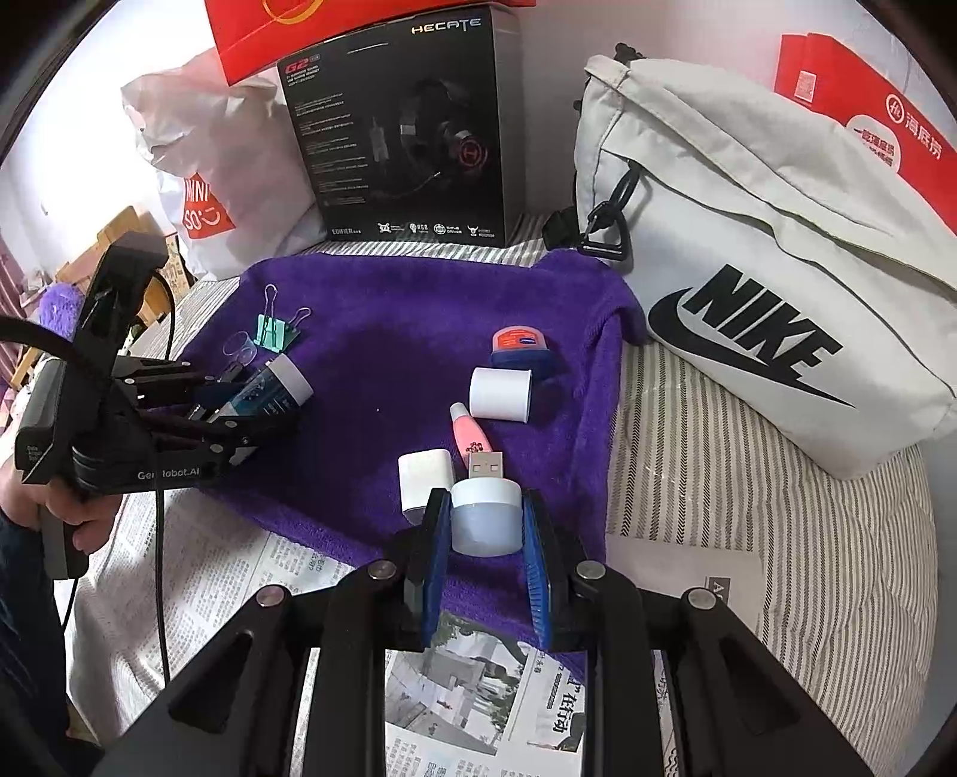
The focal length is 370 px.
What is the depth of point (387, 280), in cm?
26.9
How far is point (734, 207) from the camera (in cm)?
14.5
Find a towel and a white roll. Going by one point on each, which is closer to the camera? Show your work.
Towel: at (396, 333), depth ≈ 25.9 cm
White roll: at (500, 395), depth ≈ 19.0 cm
Comparison: 19.0 < 25.9
Closer to the camera: white roll
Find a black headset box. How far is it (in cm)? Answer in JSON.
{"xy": [407, 112], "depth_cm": 22.6}
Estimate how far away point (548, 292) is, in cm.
23.7
